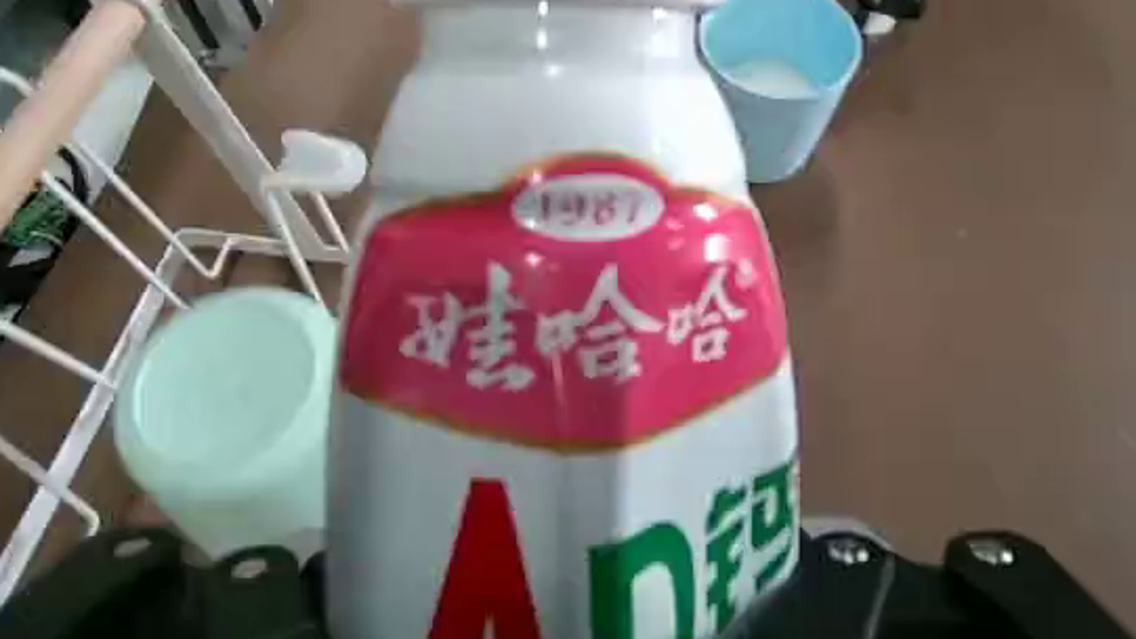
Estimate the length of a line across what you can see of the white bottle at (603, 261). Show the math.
Actual size ~ 4.7 cm
Endpoints: (358, 261), (771, 261)
Size in pixels = 771 - 358 = 413 px
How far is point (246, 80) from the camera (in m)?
0.46
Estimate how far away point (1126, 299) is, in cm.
40.5
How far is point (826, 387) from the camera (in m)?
0.38
